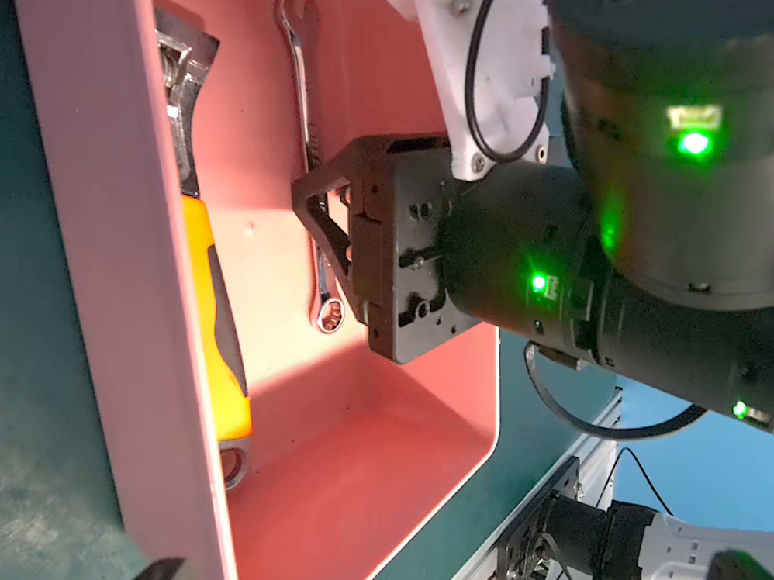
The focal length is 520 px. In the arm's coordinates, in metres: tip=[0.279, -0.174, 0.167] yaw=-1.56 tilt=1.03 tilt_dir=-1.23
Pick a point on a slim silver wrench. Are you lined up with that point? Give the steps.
Slim silver wrench: at (301, 84)
Spot straight below the gripper: (173, 403)
Error right in the image ≈ 0.096 m
Error up in the image ≈ 0.091 m
Image right, in the arm's axes = (cos(yaw), sin(yaw)) = (cos(-1.56), sin(-1.56)) = (0.011, -1.000)
Image up, in the arm's axes = (-sin(yaw), cos(yaw)) = (1.000, 0.011)
Move = error right × image right + error up × image up = 0.096 × (0.011, -1.000) + 0.091 × (1.000, 0.011) = (0.092, -0.095) m
New position = tip + move = (0.279, -0.174) + (0.092, -0.095) = (0.371, -0.269) m
Length of the move = √(0.092² + (-0.095)²) = 0.132 m
Lined up (within 0.02 m)? 0.132 ≥ 0.02, so no
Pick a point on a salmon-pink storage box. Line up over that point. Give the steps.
Salmon-pink storage box: at (74, 84)
Spot straight below the gripper: (173, 403)
Error right in the image ≈ -0.005 m
Error up in the image ≈ 0.081 m
Image right, in the arm's axes = (cos(yaw), sin(yaw)) = (cos(-1.56), sin(-1.56)) = (0.011, -1.000)
Image up, in the arm's axes = (-sin(yaw), cos(yaw)) = (1.000, 0.011)
Move = error right × image right + error up × image up = -0.005 × (0.011, -1.000) + 0.081 × (1.000, 0.011) = (0.081, 0.006) m
New position = tip + move = (0.279, -0.174) + (0.081, 0.006) = (0.360, -0.168) m
Length of the move = √(0.081² + 0.006²) = 0.081 m
Already lined up (within 0.02 m)? 0.081 ≥ 0.02, so no
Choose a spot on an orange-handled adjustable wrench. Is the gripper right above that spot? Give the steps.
Orange-handled adjustable wrench: at (212, 286)
Spot straight below the gripper: (173, 403)
Error right in the image ≈ 0.040 m
Error up in the image ≈ 0.017 m
Image right, in the arm's axes = (cos(yaw), sin(yaw)) = (cos(-1.56), sin(-1.56)) = (0.011, -1.000)
Image up, in the arm's axes = (-sin(yaw), cos(yaw)) = (1.000, 0.011)
Move = error right × image right + error up × image up = 0.040 × (0.011, -1.000) + 0.017 × (1.000, 0.011) = (0.017, -0.040) m
New position = tip + move = (0.279, -0.174) + (0.017, -0.040) = (0.296, -0.214) m
Length of the move = √(0.017² + (-0.040)²) = 0.043 m
Lined up (within 0.02 m)? 0.043 ≥ 0.02, so no
